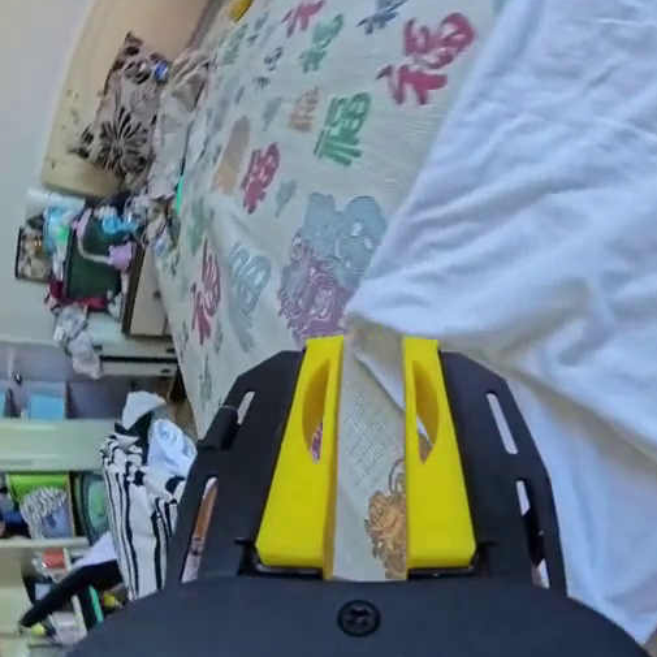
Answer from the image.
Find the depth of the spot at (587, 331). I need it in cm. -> Looks like 17.6 centimeters.
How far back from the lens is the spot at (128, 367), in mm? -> About 1981 millimeters.
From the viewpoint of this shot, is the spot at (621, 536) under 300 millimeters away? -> yes
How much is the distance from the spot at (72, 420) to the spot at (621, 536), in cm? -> My estimate is 286.6 centimeters.
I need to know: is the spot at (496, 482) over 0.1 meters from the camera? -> no
